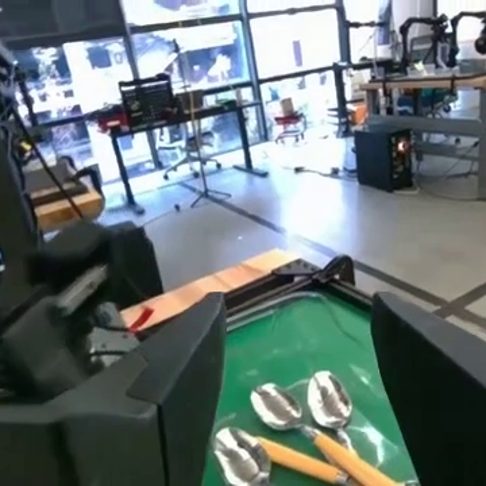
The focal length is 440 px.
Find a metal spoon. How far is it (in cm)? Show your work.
Location: (328, 398)
Edges: (311, 414), (352, 411)
Size in the image = sqrt((352 - 311)^2 + (414 - 411)^2) = 41 px
Physical size ≈ 4.1 cm
Depth = focal length * physical size / size in the image = 440 * 4.1 / 41 = 44.0 cm
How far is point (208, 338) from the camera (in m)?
0.083
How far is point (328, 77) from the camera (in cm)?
508.3
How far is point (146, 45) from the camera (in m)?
4.294
